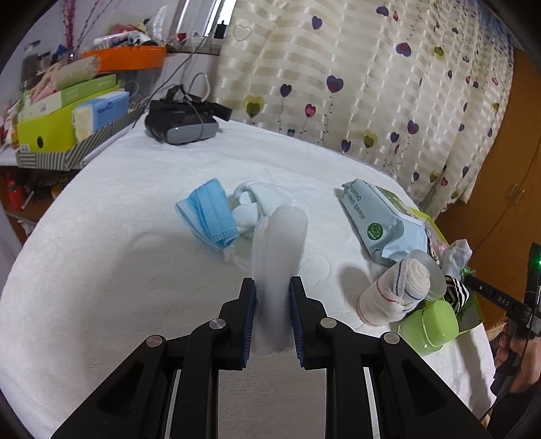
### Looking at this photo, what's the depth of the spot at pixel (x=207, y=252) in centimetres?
19.3

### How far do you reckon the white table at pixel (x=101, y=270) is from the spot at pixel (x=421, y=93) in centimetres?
108.3

